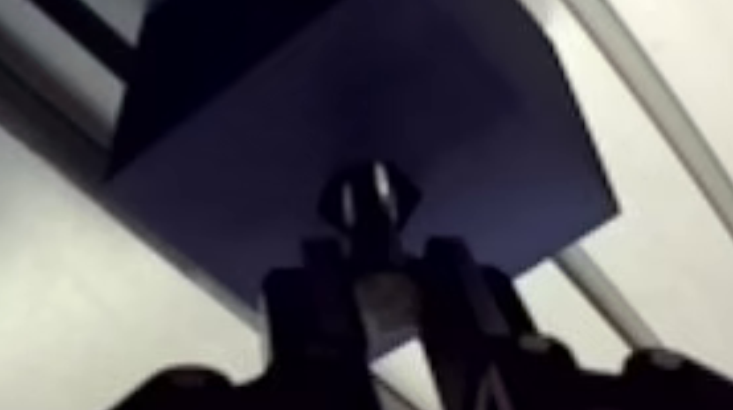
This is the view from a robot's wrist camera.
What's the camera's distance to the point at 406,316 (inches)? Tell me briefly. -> About 6.9 inches.
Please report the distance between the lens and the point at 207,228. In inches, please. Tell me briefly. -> The camera is 7.8 inches from the point at 207,228.
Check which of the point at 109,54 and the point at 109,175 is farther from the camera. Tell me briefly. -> My answer is the point at 109,54.
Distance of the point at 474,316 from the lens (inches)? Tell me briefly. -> Close to 6.0 inches.
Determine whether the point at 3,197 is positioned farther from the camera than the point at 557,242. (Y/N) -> Y
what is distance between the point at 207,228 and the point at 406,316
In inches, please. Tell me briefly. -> Around 1.8 inches, point to point.
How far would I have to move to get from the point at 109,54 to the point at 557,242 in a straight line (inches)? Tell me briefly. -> Roughly 4.9 inches.
